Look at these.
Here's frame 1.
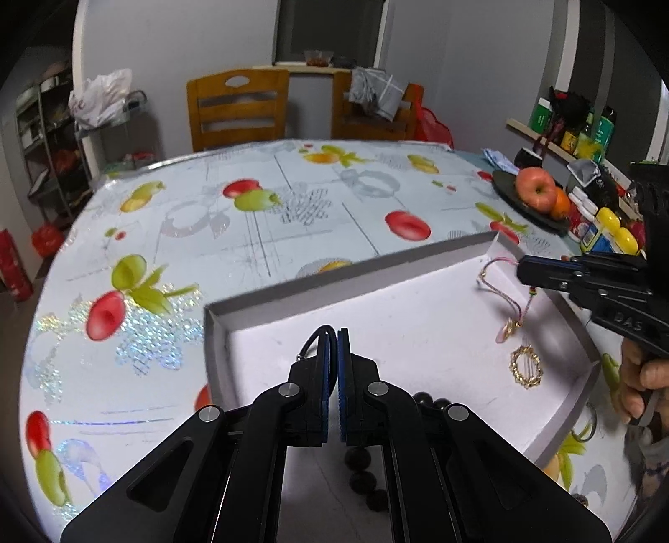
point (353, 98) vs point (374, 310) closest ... point (374, 310)
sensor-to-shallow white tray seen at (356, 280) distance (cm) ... 19.4
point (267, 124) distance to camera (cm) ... 93.3
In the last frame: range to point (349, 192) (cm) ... 33.3
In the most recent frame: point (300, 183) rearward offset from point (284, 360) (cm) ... 17.2
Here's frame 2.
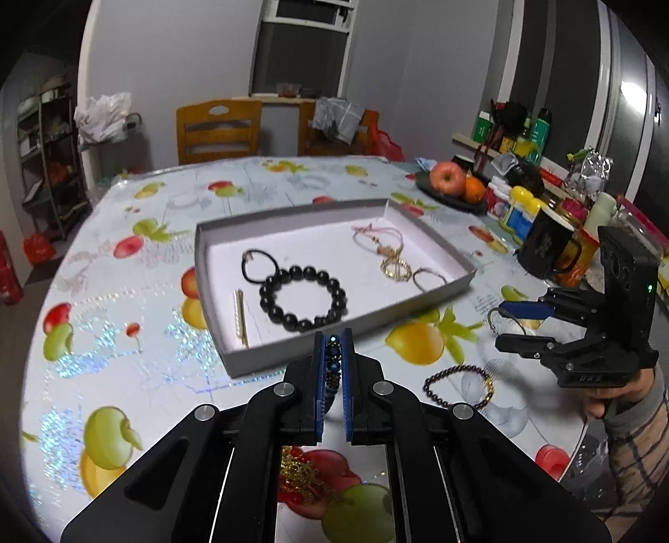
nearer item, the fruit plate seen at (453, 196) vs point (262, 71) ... fruit plate seen at (453, 196)
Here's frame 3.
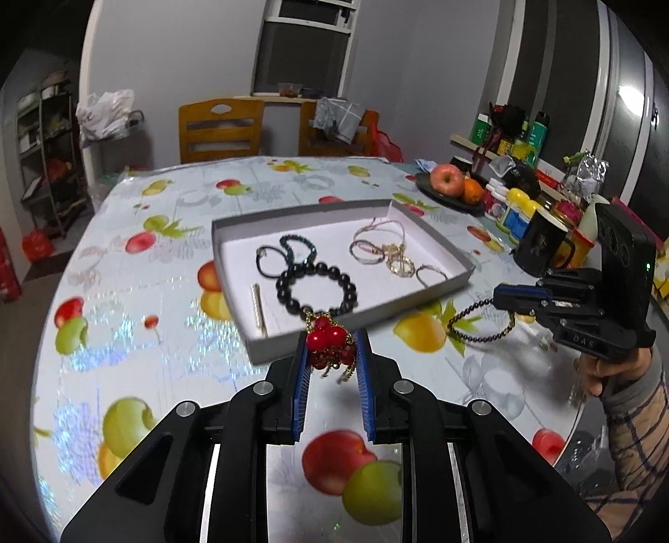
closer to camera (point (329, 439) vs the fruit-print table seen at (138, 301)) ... point (329, 439)
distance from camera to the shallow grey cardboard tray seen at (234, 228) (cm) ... 31.6
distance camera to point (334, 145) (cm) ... 125.4
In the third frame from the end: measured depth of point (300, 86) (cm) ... 93.9
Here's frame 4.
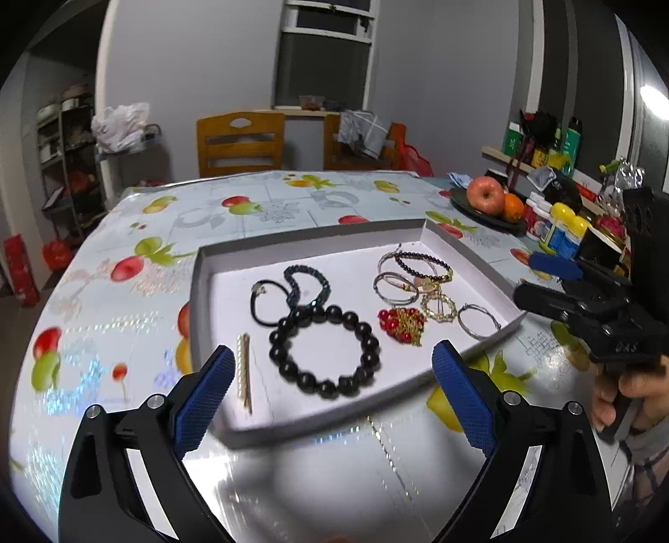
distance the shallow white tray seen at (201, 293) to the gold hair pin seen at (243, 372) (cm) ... 8.9
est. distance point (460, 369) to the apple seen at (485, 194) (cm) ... 48.3
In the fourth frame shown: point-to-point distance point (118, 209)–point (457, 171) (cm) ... 138.9
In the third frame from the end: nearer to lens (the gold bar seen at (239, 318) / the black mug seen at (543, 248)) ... gold bar
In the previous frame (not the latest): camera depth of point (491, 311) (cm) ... 30.1
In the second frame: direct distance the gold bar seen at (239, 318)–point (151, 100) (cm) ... 132.9
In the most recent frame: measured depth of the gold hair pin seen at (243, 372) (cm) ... 16.9
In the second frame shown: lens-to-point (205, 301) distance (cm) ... 20.3
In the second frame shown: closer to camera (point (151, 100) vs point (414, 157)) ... point (151, 100)
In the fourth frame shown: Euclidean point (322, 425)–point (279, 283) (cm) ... 15.3
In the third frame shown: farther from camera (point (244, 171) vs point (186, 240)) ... point (244, 171)
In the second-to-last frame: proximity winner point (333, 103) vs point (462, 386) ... point (462, 386)
